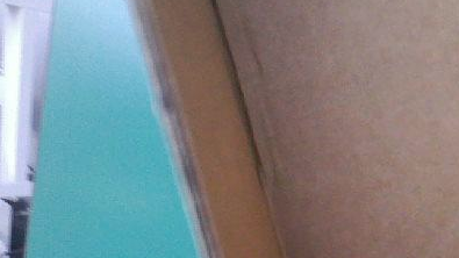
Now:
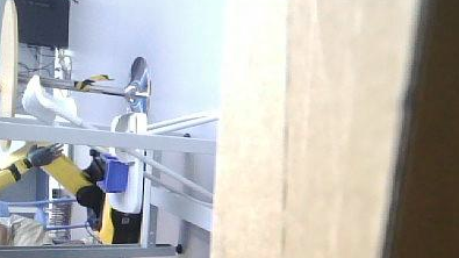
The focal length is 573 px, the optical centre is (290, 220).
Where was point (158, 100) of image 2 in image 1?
out of view
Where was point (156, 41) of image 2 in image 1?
out of view
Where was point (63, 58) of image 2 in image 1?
out of view
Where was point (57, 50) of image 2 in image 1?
out of view
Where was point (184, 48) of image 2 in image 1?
out of view
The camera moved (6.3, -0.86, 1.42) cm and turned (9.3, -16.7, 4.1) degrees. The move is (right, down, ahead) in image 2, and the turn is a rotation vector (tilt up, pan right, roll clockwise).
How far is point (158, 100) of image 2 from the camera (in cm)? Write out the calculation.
In image 1: out of view, so can't triangulate
Depth by eye ~ 273.3 cm
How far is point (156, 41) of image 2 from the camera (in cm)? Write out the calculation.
In image 1: out of view, so can't triangulate
Depth by eye ~ 275.1 cm
